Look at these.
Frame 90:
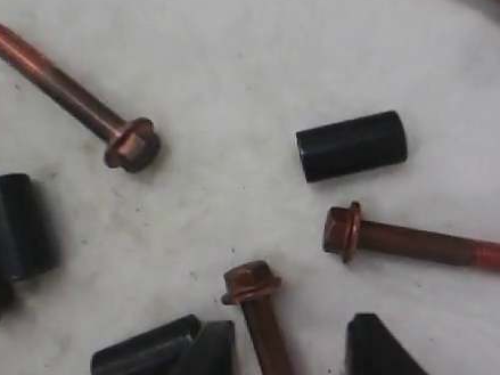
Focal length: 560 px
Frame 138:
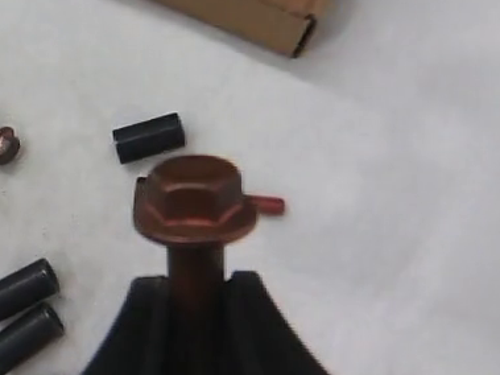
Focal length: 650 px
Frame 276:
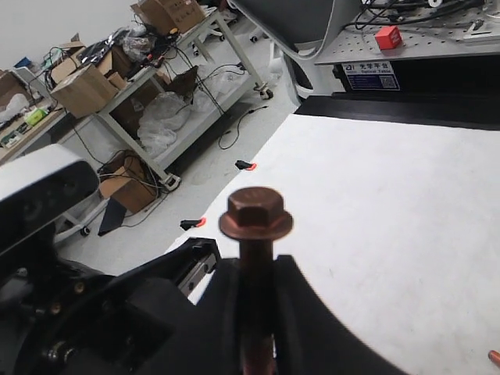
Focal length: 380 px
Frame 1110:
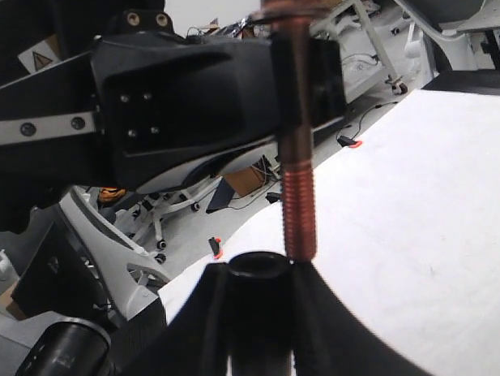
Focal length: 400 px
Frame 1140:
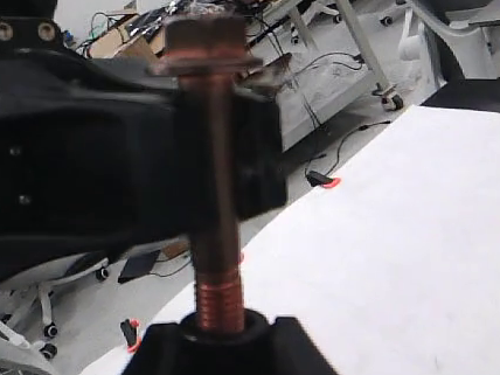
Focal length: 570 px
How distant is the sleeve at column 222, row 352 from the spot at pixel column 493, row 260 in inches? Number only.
17.5
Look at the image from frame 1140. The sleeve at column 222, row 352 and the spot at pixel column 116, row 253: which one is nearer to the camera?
sleeve at column 222, row 352
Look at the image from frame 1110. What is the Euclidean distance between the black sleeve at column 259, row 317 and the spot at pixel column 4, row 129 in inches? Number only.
4.7
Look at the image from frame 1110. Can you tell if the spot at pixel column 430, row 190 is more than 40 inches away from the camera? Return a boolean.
false
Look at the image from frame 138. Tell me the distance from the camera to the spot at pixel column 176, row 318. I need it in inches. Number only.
4.2
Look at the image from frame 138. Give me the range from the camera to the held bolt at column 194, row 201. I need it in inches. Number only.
3.8
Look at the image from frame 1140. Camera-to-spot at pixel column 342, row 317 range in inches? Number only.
20.6
